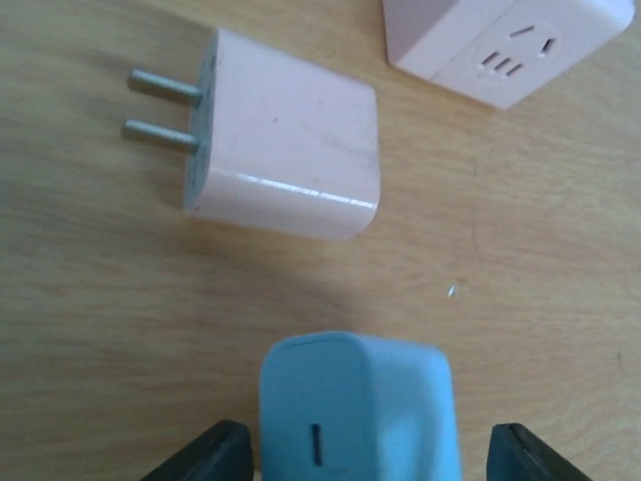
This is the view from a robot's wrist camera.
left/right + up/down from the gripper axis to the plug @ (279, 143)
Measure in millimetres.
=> 21 mm left, 54 mm up
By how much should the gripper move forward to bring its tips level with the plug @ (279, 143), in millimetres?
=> 36 mm
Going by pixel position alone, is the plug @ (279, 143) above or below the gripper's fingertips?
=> above
